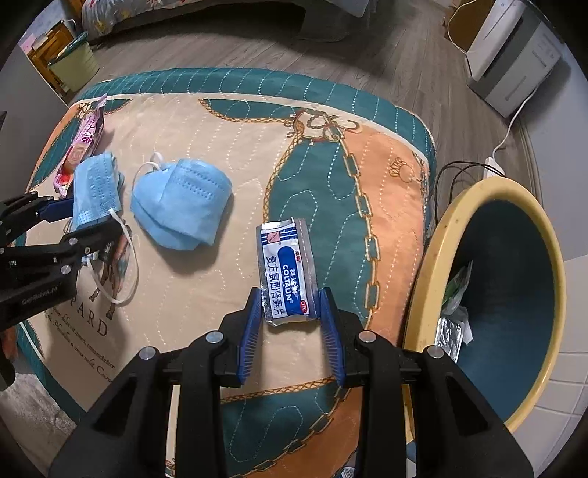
The blue-and-white medicine sachet at column 287, row 272 has a depth from the camera of 11.8 cm.
The blue-and-white medicine sachet at column 287, row 272 and the point at column 478, row 285 sit about 32.8 cm from each other.
Between the point at column 232, row 72 and the point at column 348, row 246, the one lying at greater depth is the point at column 232, row 72.
The point at column 358, row 247 lies at roughly 13.2 cm from the camera.
